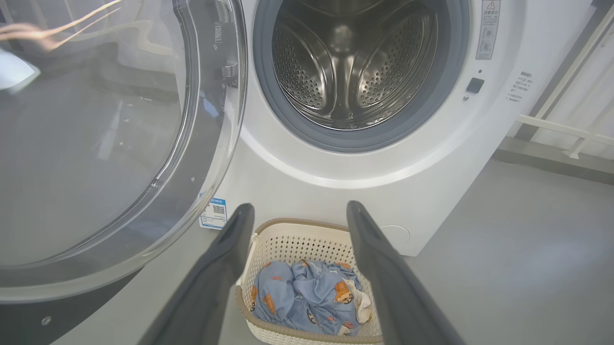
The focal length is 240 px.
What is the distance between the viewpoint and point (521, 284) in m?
0.61

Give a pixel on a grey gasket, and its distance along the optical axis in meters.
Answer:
(288, 115), 0.426 meters

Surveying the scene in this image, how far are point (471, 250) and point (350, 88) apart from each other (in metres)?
0.60

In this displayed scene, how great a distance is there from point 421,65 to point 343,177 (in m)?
0.24

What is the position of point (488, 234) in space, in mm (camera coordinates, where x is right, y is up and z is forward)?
(585, -217, 750)

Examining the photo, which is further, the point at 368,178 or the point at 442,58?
the point at 368,178

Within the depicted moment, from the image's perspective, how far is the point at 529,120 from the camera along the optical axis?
1.23 meters

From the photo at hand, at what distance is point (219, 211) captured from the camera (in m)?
0.56

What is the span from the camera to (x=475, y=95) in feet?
1.25

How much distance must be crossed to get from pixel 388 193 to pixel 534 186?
1.02 metres

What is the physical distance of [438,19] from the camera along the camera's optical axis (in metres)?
0.33

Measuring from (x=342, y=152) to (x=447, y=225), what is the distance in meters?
0.52

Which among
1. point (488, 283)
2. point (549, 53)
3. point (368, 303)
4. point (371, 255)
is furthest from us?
point (488, 283)

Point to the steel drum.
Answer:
(345,72)

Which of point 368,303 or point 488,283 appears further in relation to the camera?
point 488,283

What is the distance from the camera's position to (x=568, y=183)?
1.12 metres

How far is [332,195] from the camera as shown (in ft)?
1.65

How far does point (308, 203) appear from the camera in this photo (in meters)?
0.52

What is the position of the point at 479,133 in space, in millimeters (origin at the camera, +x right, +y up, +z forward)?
(296, 56, 400)
